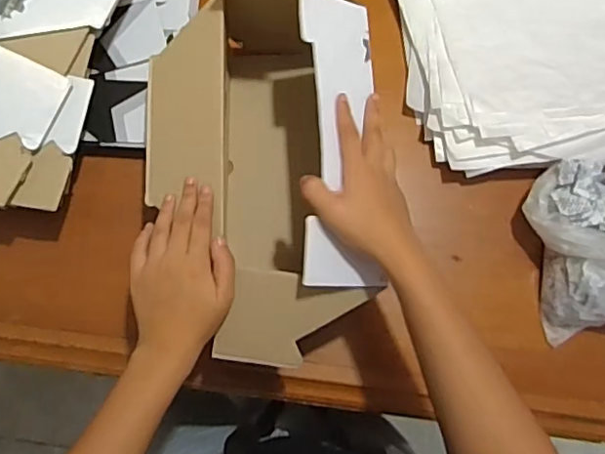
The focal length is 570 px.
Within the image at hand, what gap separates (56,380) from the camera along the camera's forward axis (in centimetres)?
125.5

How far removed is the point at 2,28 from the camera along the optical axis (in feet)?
1.72

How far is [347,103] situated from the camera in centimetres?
50.3

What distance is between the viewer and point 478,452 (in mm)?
401

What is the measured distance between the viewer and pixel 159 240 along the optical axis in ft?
1.61

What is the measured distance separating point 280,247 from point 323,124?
0.17 meters

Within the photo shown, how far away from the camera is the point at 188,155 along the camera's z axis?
1.712 feet

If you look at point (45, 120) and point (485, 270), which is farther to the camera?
point (485, 270)

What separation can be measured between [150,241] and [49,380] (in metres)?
0.92

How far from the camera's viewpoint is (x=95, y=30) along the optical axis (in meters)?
0.56

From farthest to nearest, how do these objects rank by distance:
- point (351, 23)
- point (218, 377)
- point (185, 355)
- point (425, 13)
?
point (425, 13) → point (218, 377) → point (351, 23) → point (185, 355)

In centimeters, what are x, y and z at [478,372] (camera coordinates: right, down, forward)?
(12.2, 9.9, 41.8)

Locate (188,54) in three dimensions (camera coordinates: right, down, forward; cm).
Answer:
(-11.1, -16.9, 53.3)

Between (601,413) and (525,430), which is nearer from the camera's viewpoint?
(525,430)

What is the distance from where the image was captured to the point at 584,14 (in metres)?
0.65

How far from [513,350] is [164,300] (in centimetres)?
37.0

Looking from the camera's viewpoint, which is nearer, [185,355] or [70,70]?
[185,355]

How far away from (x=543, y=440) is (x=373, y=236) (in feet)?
0.57

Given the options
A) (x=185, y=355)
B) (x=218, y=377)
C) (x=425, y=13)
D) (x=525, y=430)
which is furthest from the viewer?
(x=425, y=13)

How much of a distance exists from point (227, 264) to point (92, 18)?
0.30 metres

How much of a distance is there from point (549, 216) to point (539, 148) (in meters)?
0.07

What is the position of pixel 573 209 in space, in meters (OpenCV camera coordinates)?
(0.269, -0.020, 0.581)

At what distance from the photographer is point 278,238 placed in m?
0.61
